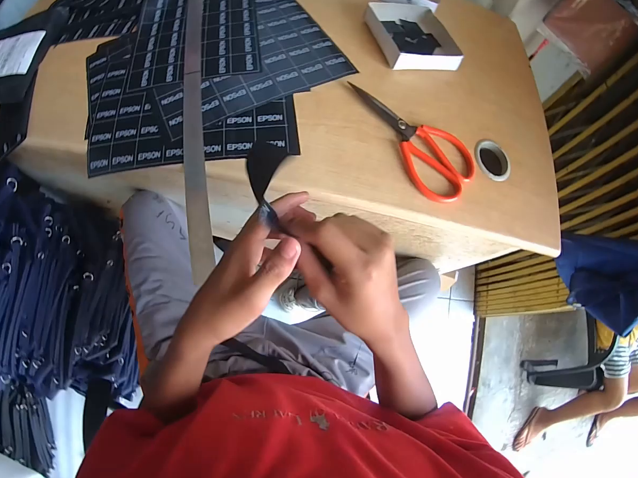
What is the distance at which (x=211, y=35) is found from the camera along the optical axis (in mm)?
422

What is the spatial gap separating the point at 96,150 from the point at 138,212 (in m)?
0.217

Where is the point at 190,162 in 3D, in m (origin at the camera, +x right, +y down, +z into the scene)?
(-0.156, -0.092, 0.369)

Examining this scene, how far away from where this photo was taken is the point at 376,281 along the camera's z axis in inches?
9.37

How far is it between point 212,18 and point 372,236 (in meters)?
0.460

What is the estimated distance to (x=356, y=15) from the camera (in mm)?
465

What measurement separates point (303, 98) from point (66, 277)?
2.277ft

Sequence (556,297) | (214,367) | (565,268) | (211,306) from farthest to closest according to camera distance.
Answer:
(556,297) → (565,268) → (214,367) → (211,306)

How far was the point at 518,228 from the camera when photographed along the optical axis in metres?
0.416

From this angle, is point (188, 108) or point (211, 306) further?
point (188, 108)

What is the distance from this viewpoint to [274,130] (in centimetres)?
40.0

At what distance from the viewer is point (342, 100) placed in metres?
0.421

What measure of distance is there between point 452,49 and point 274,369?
24.97 inches

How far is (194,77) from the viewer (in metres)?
0.401

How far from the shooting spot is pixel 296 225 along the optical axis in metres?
0.246

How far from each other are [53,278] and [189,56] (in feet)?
1.992

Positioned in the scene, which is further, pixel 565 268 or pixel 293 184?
pixel 565 268

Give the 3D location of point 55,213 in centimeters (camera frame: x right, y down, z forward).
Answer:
(-65.3, -5.5, 61.6)

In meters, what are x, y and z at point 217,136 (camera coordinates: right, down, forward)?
(-0.128, -0.130, 0.386)

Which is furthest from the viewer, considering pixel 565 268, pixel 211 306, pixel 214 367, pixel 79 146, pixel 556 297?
pixel 556 297

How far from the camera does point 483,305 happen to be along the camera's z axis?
43.88 inches

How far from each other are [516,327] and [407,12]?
1269mm

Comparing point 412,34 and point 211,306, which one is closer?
point 211,306
